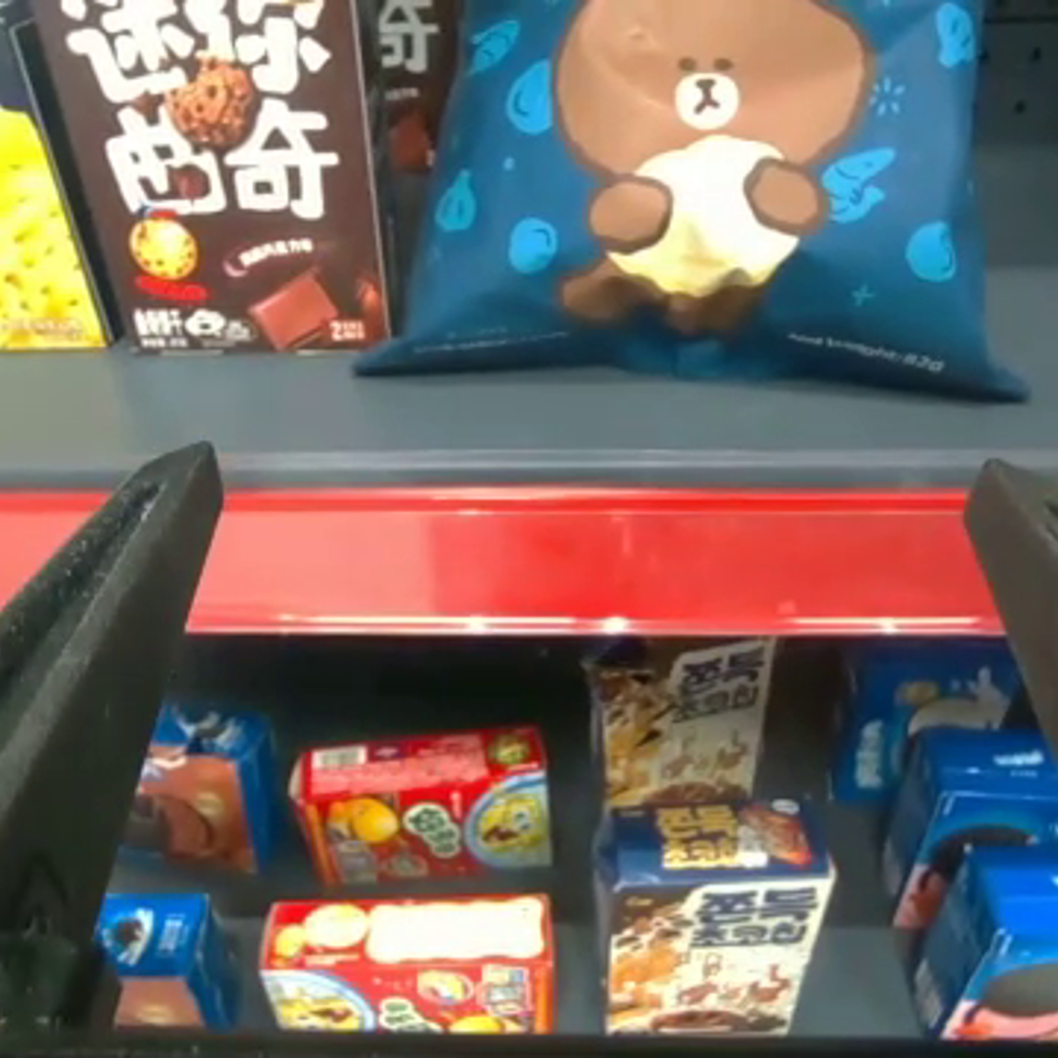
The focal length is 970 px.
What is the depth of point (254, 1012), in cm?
57.1
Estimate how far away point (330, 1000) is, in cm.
52.2
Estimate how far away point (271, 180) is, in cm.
29.5
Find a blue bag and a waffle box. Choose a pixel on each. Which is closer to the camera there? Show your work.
Blue bag: pixel (703, 218), depth: about 26.5 cm
Waffle box: pixel (715, 871), depth: about 46.7 cm
Depths: 26.5 < 46.7
Closer to the camera: blue bag
